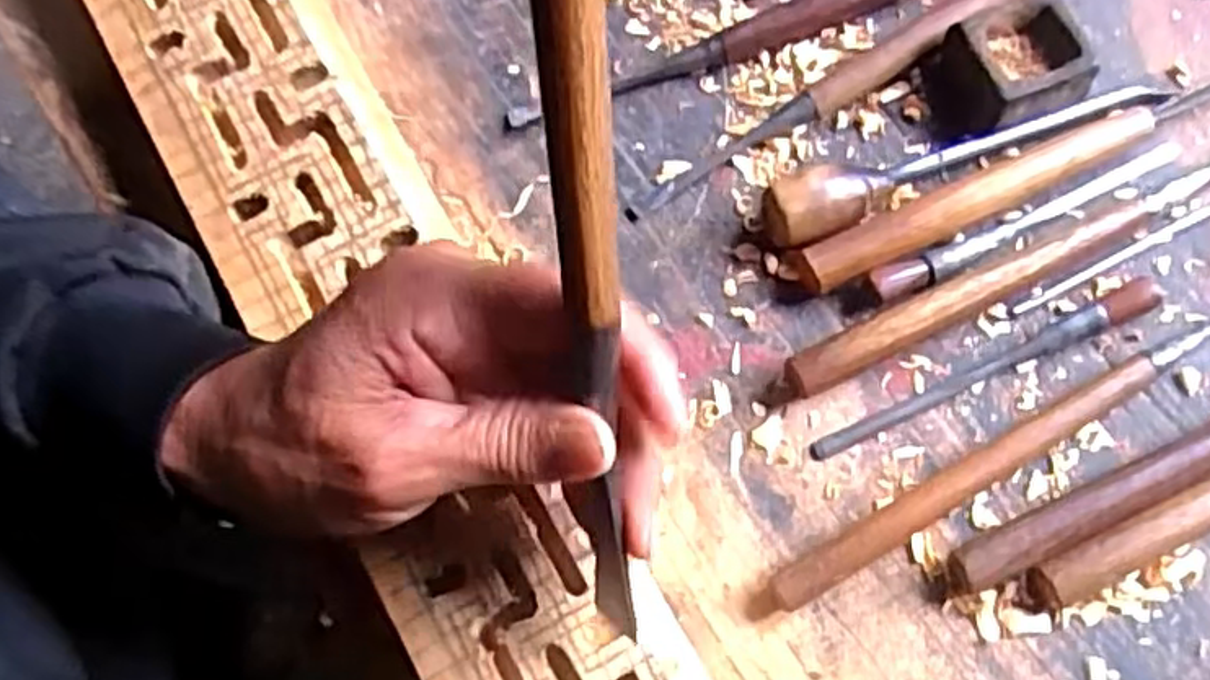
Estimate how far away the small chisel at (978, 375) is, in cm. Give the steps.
Endpoints: (809, 454), (1157, 289)
Actual span ≈ 15.0 cm
Span in pixels = √((1157 - 809)² + (454 - 289)²) = 385 px
Focal length ≈ 990 px
Distance = focal length · actual span / span in pixels = 990 · 15.0 / 385 = 38.6 cm
